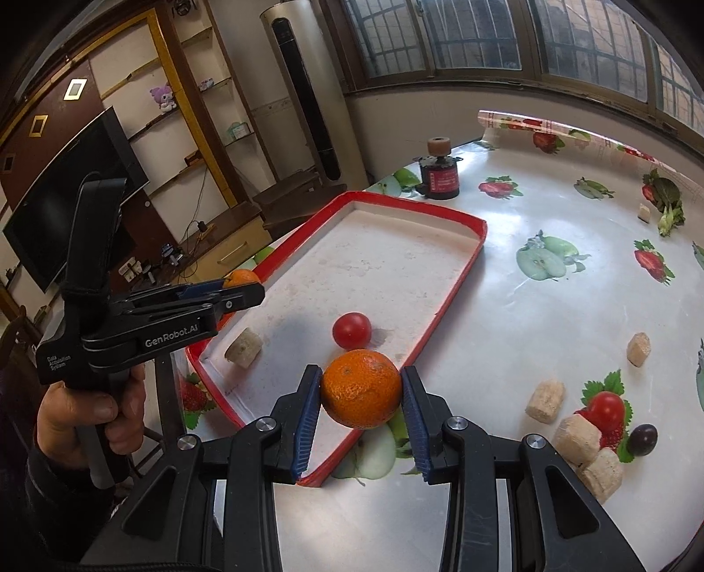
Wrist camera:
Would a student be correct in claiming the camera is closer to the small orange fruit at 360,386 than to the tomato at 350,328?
yes

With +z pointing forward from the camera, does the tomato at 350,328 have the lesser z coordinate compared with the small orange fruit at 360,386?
no

